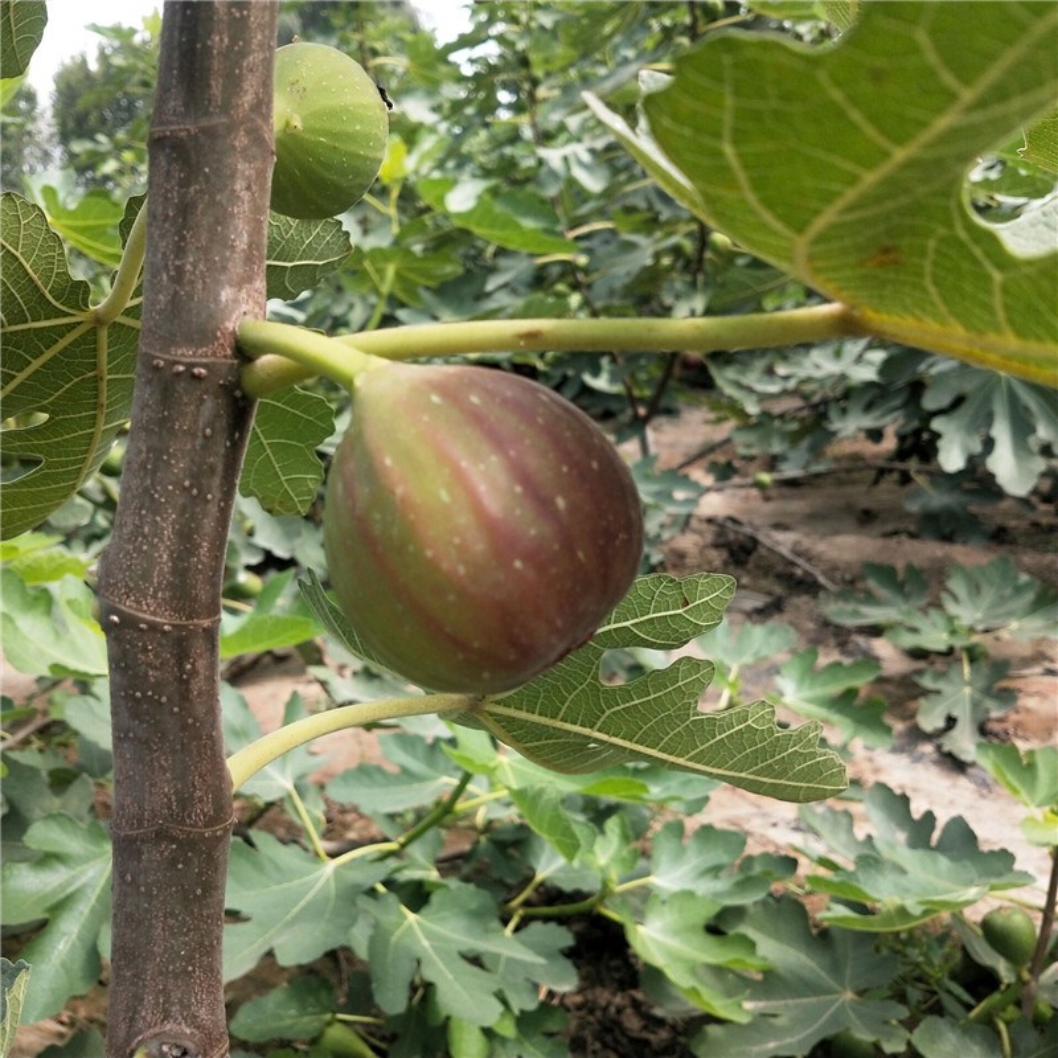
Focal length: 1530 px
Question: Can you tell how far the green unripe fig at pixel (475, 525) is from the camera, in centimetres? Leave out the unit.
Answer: 22.1

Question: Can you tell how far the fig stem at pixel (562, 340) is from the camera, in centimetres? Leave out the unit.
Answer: 22.5

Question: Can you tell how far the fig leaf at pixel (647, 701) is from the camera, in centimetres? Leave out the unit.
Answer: 32.2

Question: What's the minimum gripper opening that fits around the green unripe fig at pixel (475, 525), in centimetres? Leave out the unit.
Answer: 5.0

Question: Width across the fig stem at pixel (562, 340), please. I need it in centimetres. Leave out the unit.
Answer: 0.5

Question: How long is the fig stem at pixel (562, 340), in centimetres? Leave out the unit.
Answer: 9.2

